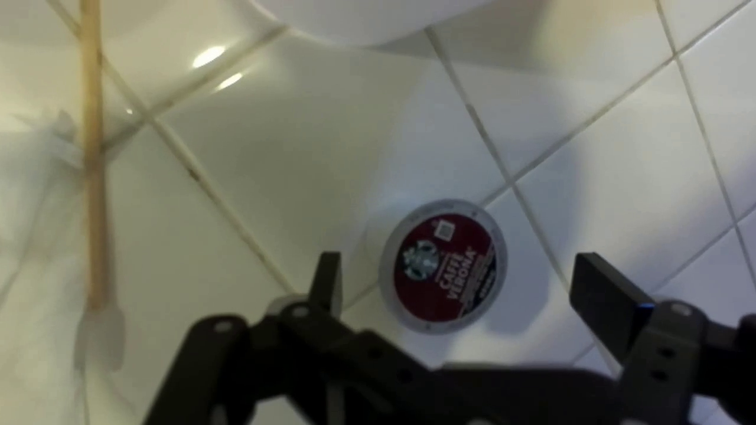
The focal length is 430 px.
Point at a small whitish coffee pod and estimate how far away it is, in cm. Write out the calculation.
Pixel: (443, 267)
Edge pixels: (442, 199), (442, 333)
Size in the image = 333 - 199 = 134 px
Actual size ≈ 4.9 cm
Depth = focal length × actual size / size in the image = 430 × 4.9 / 134 = 15.7 cm
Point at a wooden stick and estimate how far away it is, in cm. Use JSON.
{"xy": [94, 153], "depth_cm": 15.5}
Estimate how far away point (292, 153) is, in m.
0.176
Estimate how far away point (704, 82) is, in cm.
22.8
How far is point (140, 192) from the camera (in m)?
0.163
